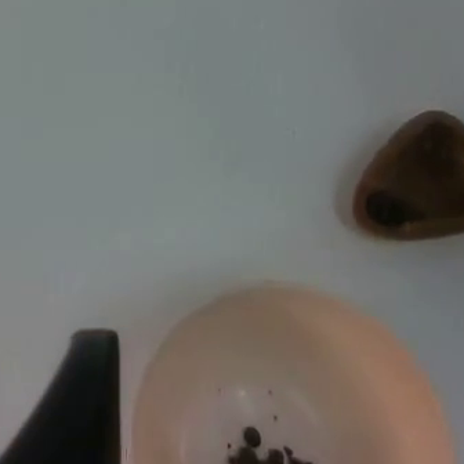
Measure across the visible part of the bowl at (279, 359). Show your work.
Real size ≈ 13.7 cm
Opposite edges: (144, 376), (426, 376)
Apparent size = 426 - 144 = 282 px
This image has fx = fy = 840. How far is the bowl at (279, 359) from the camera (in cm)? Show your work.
Distance from the camera = focal length × real size / apparent size = 840 × 13.7 / 282 = 40.8 cm
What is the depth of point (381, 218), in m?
0.486
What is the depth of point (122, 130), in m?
0.514
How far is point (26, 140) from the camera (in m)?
0.504
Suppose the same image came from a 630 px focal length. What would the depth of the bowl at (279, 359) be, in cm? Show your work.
Distance from the camera = focal length × real size / apparent size = 630 × 13.7 / 282 = 30.6 cm
